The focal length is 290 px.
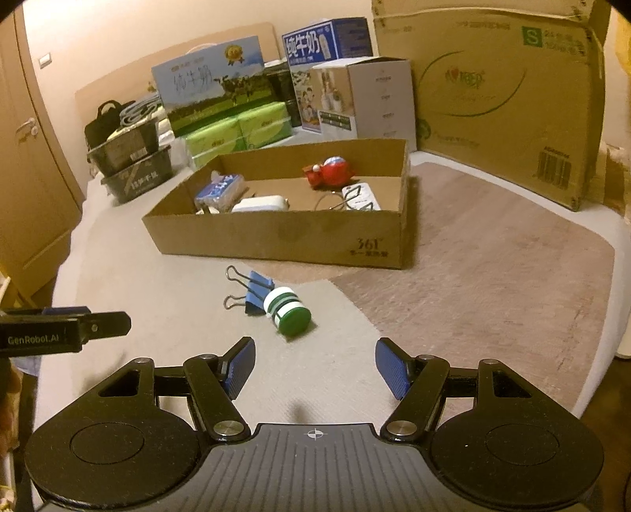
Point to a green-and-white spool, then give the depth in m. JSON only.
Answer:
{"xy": [287, 310], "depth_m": 0.235}

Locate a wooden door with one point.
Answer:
(28, 166)

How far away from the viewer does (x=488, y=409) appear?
58 millimetres

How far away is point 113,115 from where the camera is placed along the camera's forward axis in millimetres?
1154

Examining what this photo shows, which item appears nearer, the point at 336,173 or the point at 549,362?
the point at 549,362

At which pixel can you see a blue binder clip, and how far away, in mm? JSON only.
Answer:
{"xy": [255, 292], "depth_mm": 275}

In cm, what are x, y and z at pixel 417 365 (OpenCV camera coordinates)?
(3.4, 3.1, 9.0)

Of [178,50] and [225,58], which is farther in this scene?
[178,50]

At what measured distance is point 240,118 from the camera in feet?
1.999

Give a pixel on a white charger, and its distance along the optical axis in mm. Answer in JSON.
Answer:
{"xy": [260, 204], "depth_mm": 296}

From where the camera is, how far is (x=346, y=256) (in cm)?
29.4

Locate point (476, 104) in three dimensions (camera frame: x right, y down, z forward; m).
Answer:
(0.248, -0.259, 0.349)

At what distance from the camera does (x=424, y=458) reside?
1.90 inches

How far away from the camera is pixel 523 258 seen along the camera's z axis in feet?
0.851

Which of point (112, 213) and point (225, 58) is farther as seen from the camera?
point (112, 213)

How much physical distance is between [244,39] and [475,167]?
1.995 feet

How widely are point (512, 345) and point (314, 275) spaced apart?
20.2cm

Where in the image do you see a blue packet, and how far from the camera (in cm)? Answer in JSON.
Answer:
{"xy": [221, 188], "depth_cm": 44.0}

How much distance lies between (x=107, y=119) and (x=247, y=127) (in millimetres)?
1207

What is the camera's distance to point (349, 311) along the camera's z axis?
260 millimetres

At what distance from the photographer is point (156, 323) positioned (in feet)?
0.951

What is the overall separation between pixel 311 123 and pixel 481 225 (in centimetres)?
53.7

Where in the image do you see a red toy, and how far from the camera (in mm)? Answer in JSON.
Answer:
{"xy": [330, 169], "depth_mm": 404}
